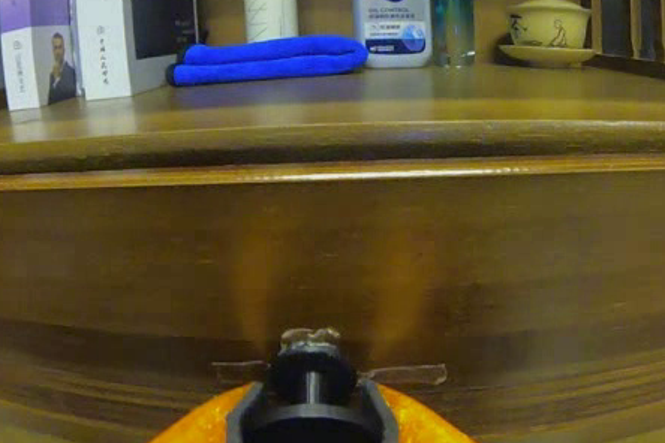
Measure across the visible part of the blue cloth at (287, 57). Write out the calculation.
Physical size ≈ 13.8 cm
Endpoints: (170, 66), (366, 51)
Size in pixels = √((366 - 170)² + (66 - 51)²) = 197 px
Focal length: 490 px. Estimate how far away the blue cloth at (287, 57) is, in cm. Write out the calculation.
Distance from the camera = focal length · physical size / size in pixels = 490 · 13.8 / 197 = 34.3 cm
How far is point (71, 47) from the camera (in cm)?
31.5
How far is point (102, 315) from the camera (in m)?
0.162
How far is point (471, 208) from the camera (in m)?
0.138
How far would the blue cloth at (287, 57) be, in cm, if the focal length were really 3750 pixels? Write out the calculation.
Distance from the camera = focal length · physical size / size in pixels = 3750 · 13.8 / 197 = 262.7 cm
